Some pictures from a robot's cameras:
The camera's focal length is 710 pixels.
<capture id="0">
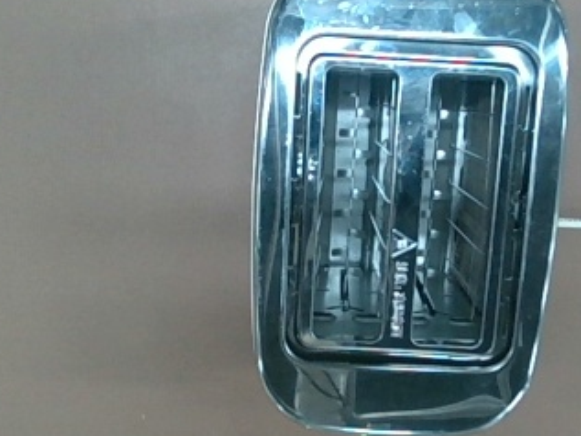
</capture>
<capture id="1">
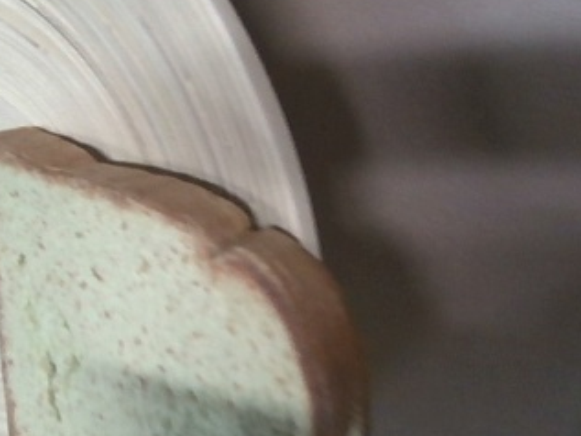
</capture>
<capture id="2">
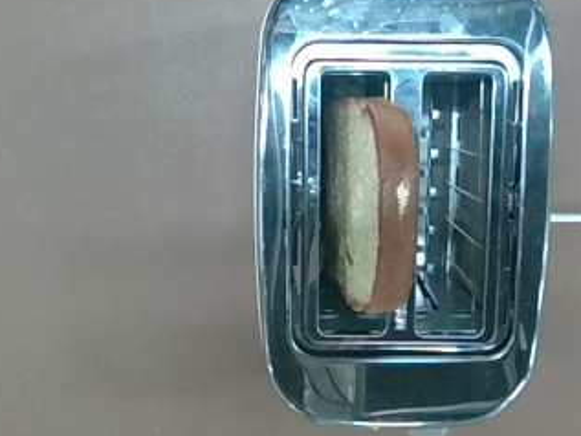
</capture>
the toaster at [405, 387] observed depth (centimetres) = 38
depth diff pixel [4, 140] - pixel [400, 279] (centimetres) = 23
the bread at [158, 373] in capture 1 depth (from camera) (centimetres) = 18
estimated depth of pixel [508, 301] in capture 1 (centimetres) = 19
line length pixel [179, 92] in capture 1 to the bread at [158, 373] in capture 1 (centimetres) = 7
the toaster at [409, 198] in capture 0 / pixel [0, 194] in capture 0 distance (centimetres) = 34
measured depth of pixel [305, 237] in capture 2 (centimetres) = 37
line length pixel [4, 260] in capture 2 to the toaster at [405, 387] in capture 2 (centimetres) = 35
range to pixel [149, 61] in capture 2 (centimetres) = 54
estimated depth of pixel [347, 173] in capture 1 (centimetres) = 20
